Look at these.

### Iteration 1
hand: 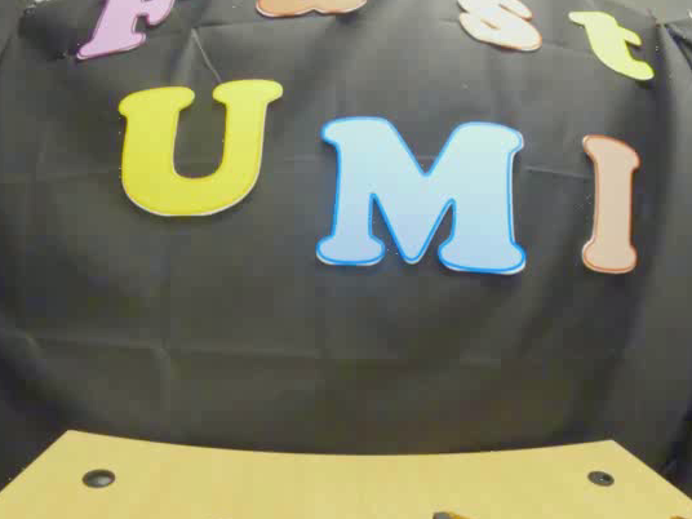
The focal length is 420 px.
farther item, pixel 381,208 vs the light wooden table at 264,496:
Pixel 381,208.

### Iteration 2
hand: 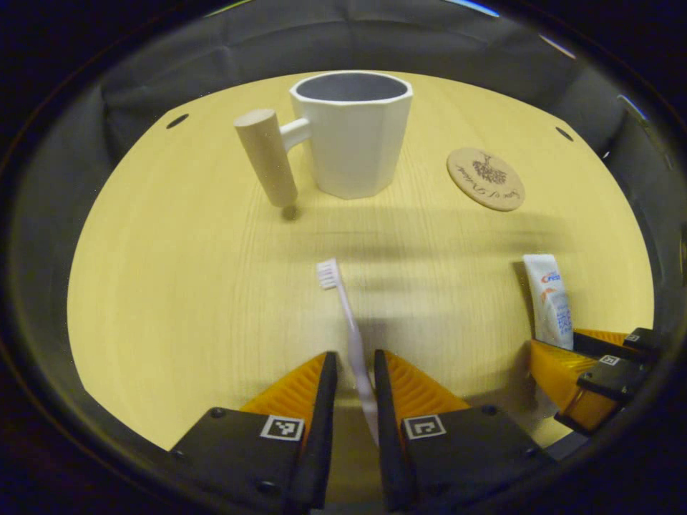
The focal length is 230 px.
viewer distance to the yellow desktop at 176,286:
173 millimeters.
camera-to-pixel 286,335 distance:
157 millimeters.
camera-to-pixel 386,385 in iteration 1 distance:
746 millimeters.

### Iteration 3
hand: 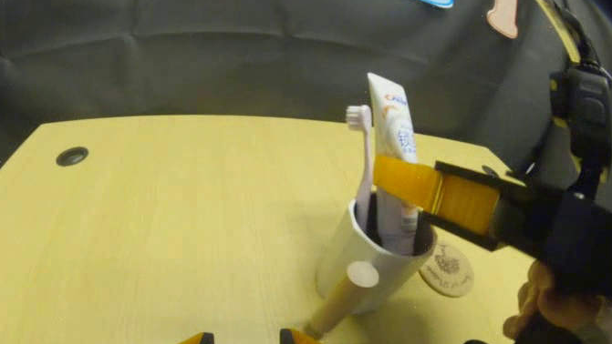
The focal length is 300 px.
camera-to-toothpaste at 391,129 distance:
221 millimeters.
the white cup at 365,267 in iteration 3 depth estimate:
183 millimeters.
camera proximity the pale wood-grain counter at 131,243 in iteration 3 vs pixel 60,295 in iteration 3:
Pixel 60,295 in iteration 3.
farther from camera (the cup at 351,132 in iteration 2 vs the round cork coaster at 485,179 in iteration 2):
The round cork coaster.
